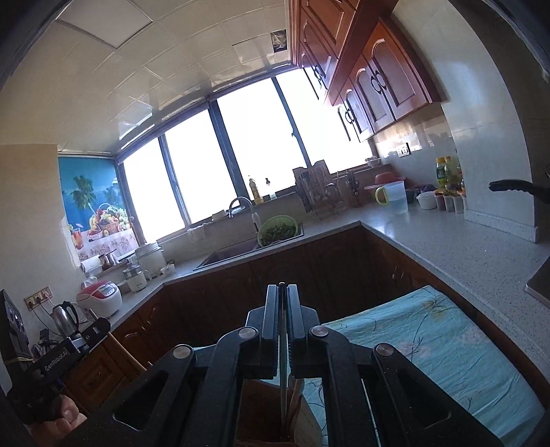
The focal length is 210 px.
Range to pixel (271, 148)? (in metres)
approximately 1.83m
Which is closer to where the photo was taken from, pixel (133, 287) or pixel (444, 199)?
pixel (444, 199)
From the camera's point of view, is pixel (203, 307) more than 3m away?
no
How far from the camera would you say pixel (158, 223) is? (in metres)
approximately 2.07m
Seen from the camera, which is farther off, pixel (340, 219) or pixel (276, 88)?
pixel (276, 88)
